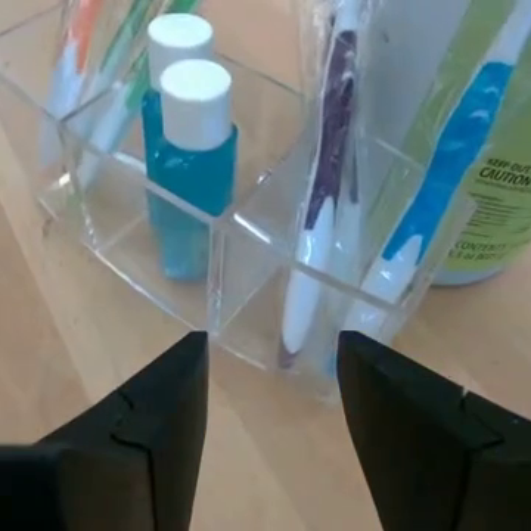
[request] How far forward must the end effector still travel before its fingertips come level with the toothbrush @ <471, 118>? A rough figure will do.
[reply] 0.03 meters
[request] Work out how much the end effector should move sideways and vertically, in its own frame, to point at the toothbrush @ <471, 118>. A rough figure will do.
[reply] 0.05 meters to the right; 0.05 meters up
